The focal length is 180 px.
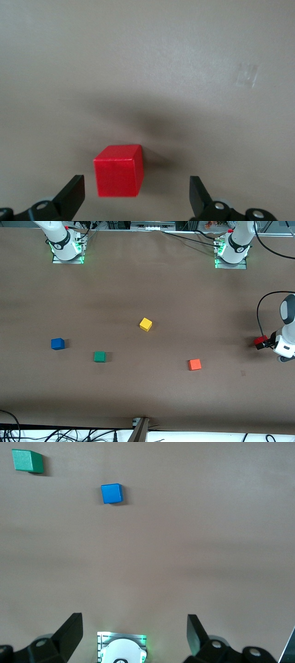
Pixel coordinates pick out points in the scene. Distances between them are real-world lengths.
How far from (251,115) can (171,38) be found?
140 millimetres

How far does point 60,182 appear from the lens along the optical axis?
0.882ft

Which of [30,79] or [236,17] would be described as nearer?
[236,17]

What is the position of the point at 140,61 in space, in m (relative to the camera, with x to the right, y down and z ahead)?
(-0.010, -0.066, 0.229)

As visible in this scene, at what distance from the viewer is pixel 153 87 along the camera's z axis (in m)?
0.232

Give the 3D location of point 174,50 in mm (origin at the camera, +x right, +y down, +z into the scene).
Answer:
(31, -78, 223)

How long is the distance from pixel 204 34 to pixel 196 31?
0.011m

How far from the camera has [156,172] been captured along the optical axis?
25.1 cm

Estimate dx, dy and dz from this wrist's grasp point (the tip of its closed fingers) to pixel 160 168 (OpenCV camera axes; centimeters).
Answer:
(2.7, 1.6, 8.5)

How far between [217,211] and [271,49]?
0.202 metres

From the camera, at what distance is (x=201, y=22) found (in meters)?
0.214

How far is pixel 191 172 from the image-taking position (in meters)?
0.245

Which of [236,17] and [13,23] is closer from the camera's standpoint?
[236,17]

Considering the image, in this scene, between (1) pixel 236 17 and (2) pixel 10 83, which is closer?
(1) pixel 236 17

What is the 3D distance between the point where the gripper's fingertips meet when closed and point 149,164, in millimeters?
87

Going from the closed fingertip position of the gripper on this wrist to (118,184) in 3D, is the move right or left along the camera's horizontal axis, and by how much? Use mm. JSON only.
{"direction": "left", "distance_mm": 26}

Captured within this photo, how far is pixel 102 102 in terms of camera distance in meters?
0.243

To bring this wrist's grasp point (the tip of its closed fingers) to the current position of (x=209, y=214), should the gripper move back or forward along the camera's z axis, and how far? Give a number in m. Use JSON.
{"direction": "back", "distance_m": 0.068}

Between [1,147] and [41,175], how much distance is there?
7.3cm

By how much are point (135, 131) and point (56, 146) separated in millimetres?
122

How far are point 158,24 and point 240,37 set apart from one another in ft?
0.331

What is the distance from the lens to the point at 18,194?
280mm

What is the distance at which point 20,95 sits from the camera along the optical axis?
254mm

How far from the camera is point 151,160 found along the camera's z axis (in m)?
0.249

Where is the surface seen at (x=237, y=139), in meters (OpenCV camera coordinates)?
(0.115, 0.035, 0.231)
